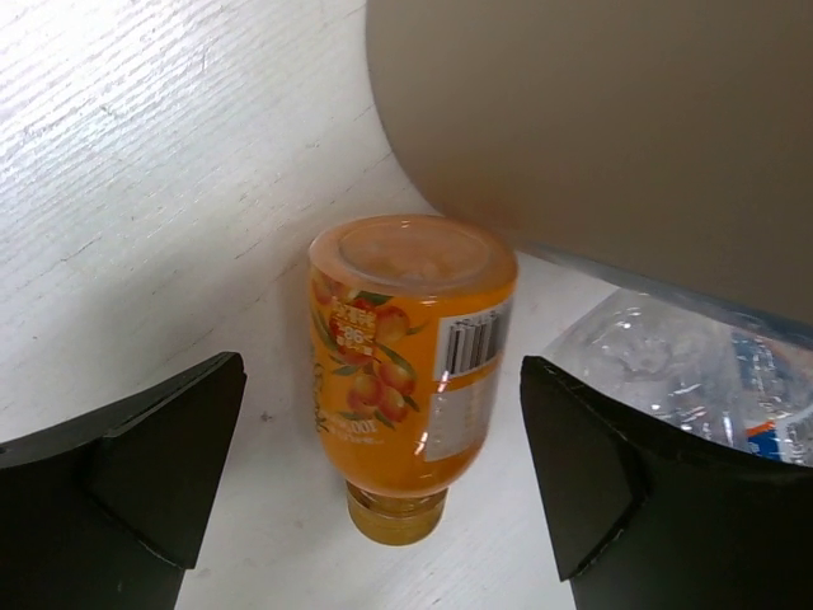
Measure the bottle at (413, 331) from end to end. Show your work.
True size ≈ 12.0 cm
Endpoints: (413, 215), (413, 542)
Size in pixels = 542 − 215 = 327 px
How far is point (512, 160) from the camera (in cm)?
12.4
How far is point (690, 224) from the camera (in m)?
0.09
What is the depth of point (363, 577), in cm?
23.2
